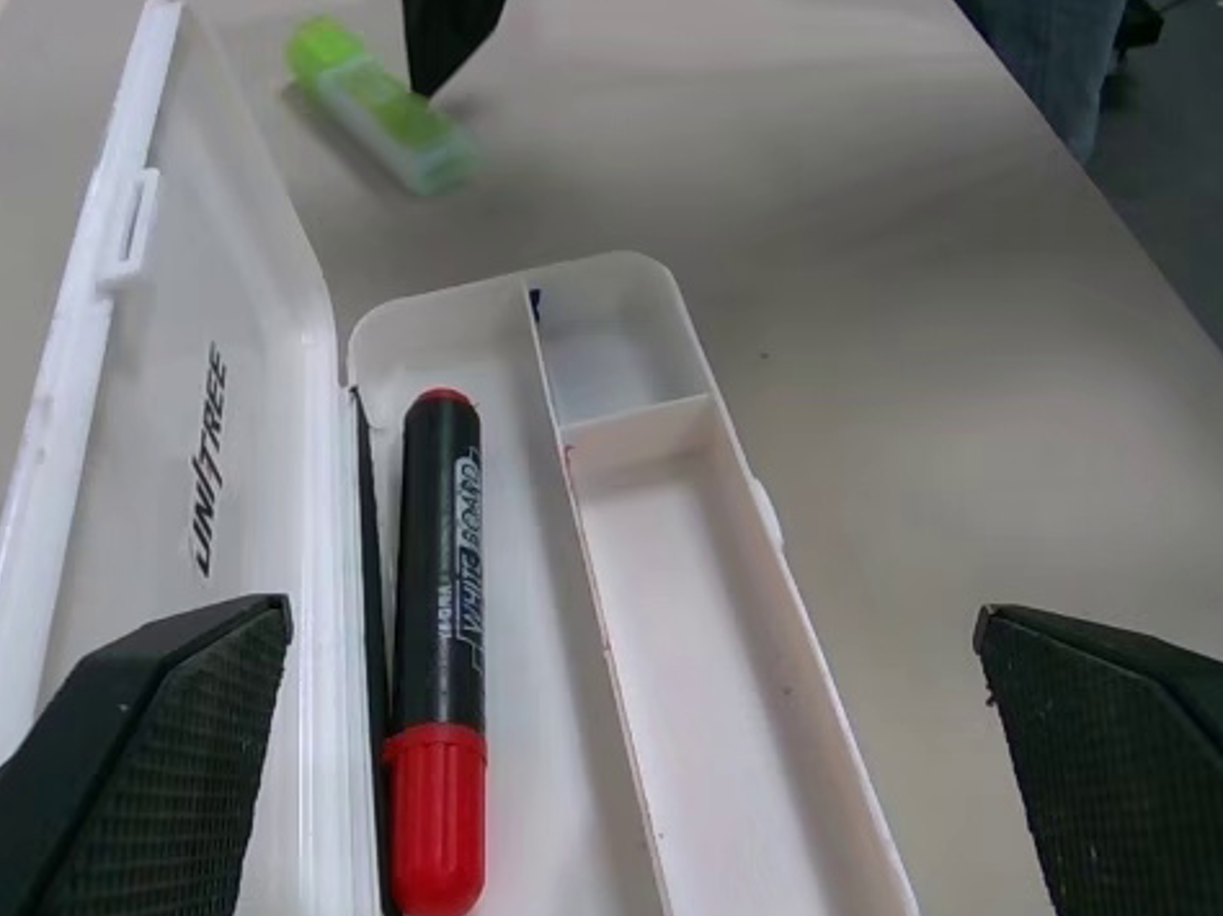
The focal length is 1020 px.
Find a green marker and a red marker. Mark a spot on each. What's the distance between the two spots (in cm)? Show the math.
Green marker: at (372, 104), depth ≈ 28.7 cm
Red marker: at (434, 749), depth ≈ 15.9 cm
Difference across the image ≈ 16.5 cm
Depth difference = 28.7 - 15.9 = 12.8 cm
Total distance = sqrt(difference across the image^2 + depth difference^2) = sqrt(16.5^2 + 12.8^2) = 20.9 cm
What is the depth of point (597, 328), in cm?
23.1
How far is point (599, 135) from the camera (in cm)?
27.7
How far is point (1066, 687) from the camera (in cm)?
8.5
